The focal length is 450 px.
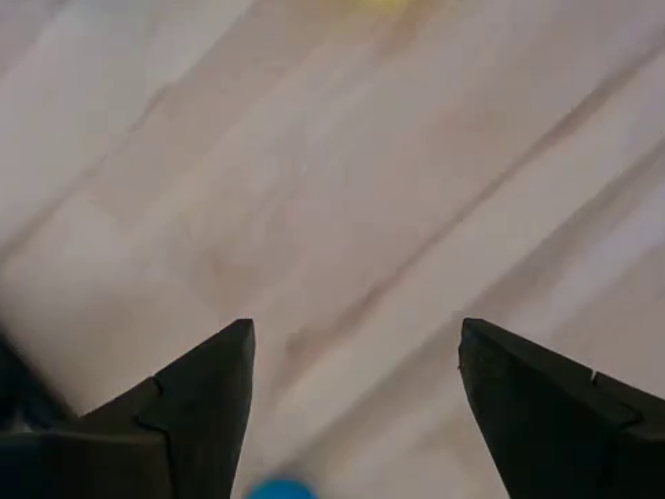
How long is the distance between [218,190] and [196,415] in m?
0.24

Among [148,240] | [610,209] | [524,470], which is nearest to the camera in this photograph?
[524,470]

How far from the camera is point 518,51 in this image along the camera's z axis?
27.8 centimetres

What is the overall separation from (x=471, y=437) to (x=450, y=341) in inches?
2.51

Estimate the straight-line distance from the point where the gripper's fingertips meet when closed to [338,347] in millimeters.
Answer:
190

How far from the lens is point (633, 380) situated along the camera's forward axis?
0.28m

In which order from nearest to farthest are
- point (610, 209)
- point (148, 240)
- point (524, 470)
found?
point (524, 470) → point (610, 209) → point (148, 240)

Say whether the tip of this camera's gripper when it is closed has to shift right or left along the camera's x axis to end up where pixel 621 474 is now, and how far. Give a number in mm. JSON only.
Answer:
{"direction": "right", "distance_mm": 33}

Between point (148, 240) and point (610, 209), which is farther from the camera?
point (148, 240)

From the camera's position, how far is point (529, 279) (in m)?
0.28

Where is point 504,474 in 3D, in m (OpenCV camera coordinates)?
(0.033, 0.044, 0.088)

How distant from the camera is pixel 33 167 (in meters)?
0.31

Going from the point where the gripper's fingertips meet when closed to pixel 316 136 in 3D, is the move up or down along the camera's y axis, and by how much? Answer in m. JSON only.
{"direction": "up", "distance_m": 0.093}

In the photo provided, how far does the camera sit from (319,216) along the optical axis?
0.29 metres

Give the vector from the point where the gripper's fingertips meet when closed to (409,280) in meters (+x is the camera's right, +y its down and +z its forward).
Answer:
(0.044, 0.000, 0.180)

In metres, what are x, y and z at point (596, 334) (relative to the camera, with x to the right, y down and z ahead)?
(0.162, 0.053, 0.282)

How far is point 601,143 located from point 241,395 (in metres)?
0.28

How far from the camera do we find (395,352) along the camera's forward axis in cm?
29.2

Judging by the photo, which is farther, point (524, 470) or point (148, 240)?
point (148, 240)

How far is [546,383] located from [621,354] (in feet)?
0.84

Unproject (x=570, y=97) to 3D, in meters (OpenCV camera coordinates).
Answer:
(0.143, -0.091, 0.277)

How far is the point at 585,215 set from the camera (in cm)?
27.9

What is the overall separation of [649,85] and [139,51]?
0.32 meters

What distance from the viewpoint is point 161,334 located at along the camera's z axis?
30.4 centimetres

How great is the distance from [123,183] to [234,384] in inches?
10.17

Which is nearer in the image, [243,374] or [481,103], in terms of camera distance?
[243,374]

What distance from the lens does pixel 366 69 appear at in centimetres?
28.5
